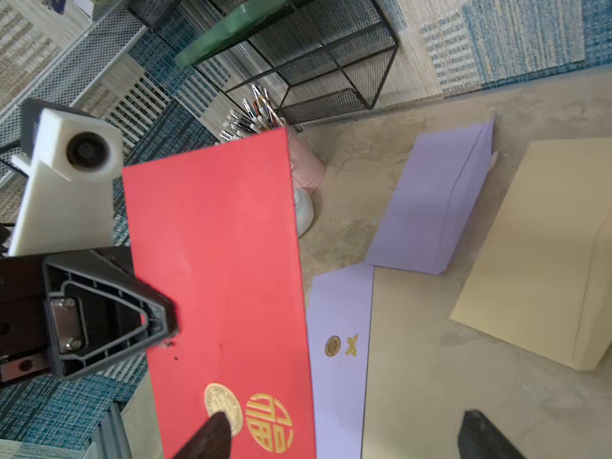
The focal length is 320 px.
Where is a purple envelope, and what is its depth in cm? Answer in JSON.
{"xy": [338, 311], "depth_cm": 42.1}
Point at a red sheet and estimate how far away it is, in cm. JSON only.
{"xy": [210, 200], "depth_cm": 15.4}
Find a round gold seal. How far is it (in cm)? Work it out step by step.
Position in the image: (223, 401)
Endpoints: (205, 389), (242, 424)
Size in pixels = √((242 - 205)² + (424 - 389)²) = 51 px
Real size ≈ 2.6 cm
Depth = focal length × real size / size in pixels = 320 × 2.6 / 51 = 16.3 cm
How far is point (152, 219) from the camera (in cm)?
16.8
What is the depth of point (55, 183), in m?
0.168
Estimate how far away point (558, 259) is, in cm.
29.0
